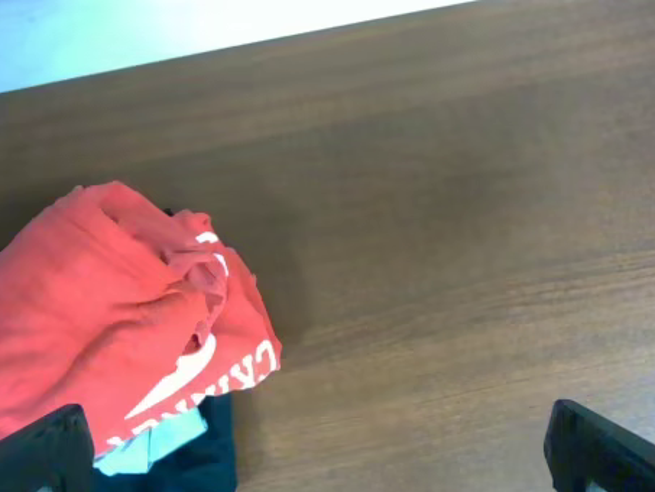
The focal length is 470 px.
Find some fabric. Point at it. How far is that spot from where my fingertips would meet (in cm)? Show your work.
Where the fingertips would meet: at (318, 427), depth ~ 9.5 cm
Fabric: at (113, 304), depth ~ 37.0 cm
Ahead = object depth - fingertip depth = 37.0 - 9.5 = 27.5 cm
Right of the fingertips ~ -16.5 cm
Down from the fingertips ~ 0.0 cm
Total distance = sqrt(ahead**2 + right**2 + down**2) = sqrt(27.5**2 + (-16.5)**2 + 0.0**2) = 32.1 cm
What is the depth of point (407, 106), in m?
0.573
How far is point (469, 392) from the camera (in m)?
0.457
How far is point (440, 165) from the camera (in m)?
0.544
